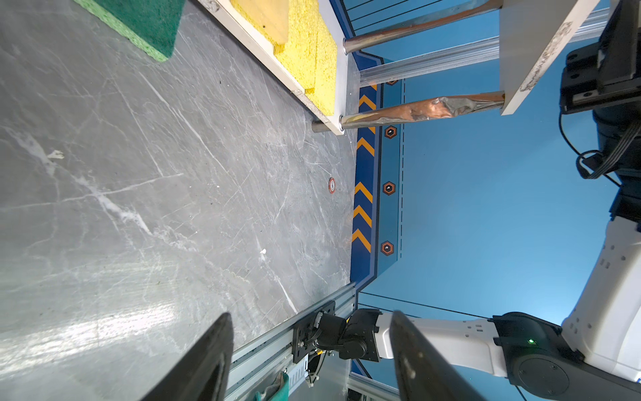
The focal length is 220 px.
To get my fingers lined up with the dark green sponge at pixel (x=145, y=21), which way and how far do I move sideways (centimetres)?
Answer: 13.7 cm left
Is the dark green sponge at pixel (x=145, y=21) still farther away than 9 cm along the line the tool tip is pointing?
Answer: yes
